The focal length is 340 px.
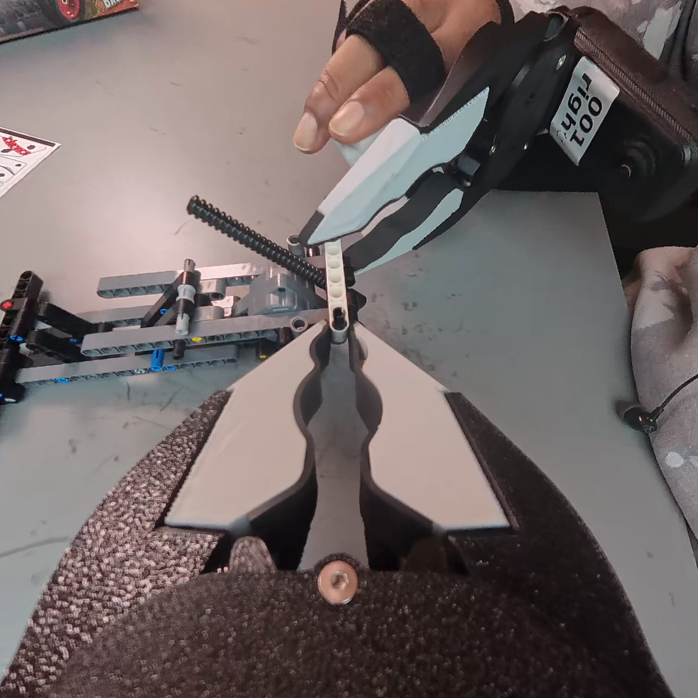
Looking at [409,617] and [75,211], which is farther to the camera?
[75,211]

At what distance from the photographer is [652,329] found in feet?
0.709

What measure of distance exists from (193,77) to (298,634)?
44.9 cm

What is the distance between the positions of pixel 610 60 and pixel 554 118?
0.037 metres

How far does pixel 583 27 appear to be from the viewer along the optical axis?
0.176 meters

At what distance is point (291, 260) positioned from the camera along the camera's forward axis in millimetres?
156

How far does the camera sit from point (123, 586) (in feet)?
0.173

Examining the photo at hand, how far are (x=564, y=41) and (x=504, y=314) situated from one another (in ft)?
0.448

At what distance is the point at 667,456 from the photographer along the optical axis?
17.9cm

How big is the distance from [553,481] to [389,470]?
0.504ft

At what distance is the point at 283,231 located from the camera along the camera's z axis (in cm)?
25.4

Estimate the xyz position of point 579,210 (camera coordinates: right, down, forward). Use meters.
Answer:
(0.194, -0.115, 0.296)

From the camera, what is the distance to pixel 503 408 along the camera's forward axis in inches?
7.87

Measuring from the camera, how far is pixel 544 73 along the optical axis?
0.168 metres

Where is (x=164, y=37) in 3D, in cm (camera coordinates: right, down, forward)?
(-19.6, -33.0, 37.7)

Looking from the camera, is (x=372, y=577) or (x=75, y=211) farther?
(x=75, y=211)

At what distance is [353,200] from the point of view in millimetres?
151

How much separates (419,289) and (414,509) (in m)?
0.191

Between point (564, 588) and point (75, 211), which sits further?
point (75, 211)

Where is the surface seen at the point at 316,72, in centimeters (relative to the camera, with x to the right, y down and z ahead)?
(-3.4, -28.7, 37.0)

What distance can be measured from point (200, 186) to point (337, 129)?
0.163 m
